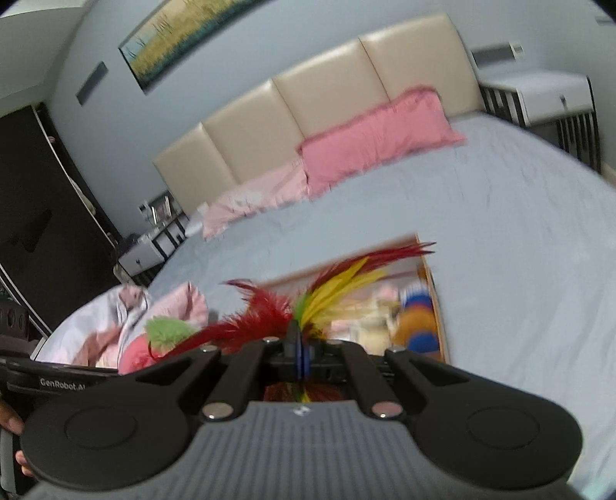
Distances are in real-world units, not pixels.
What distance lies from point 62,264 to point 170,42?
1.634 m

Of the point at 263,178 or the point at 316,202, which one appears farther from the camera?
the point at 263,178

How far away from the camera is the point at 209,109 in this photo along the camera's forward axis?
1371mm

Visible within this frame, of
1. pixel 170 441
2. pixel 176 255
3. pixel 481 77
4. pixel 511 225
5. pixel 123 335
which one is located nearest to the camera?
pixel 170 441

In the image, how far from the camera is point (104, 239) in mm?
1892

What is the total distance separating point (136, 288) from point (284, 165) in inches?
37.00

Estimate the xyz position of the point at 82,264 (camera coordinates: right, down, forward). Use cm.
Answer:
(-160.7, 3.3, 168.0)

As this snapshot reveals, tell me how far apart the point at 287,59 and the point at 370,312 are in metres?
1.313

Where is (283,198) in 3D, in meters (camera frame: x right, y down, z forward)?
(-0.075, -0.257, 1.188)

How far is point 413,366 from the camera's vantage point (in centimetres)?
7.6

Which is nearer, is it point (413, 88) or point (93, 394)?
point (93, 394)

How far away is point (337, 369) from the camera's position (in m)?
0.092

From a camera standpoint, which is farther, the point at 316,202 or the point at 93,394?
the point at 316,202

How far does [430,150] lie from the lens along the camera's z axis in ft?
3.118

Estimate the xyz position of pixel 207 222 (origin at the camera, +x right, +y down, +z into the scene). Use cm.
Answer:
(-46.5, -18.8, 137.8)

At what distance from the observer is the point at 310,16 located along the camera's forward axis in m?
1.003

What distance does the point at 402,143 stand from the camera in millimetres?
1005

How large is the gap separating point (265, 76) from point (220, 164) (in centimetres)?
52.6

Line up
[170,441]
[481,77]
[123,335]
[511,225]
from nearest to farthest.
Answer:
1. [170,441]
2. [511,225]
3. [123,335]
4. [481,77]

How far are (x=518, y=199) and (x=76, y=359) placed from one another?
3.462 ft

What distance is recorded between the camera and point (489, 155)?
0.717 metres

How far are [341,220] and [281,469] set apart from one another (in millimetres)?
823

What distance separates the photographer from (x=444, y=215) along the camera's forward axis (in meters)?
0.605
